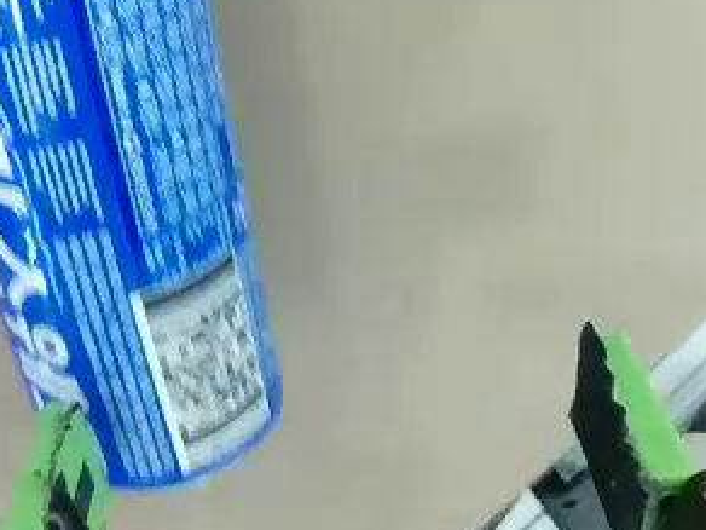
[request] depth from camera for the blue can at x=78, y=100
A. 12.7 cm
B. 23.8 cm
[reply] A
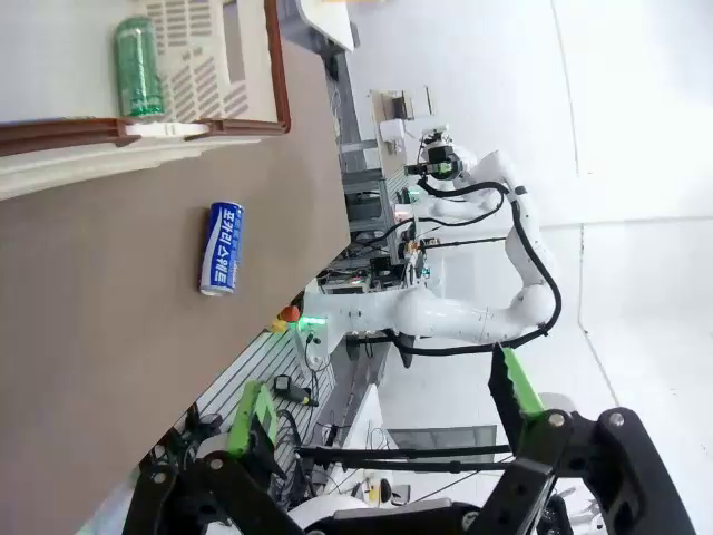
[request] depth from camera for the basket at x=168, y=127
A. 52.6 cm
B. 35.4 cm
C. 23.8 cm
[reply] C
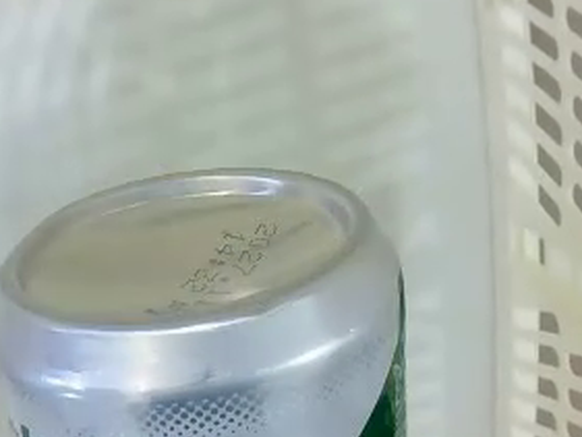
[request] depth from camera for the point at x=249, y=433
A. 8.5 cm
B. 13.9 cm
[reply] A
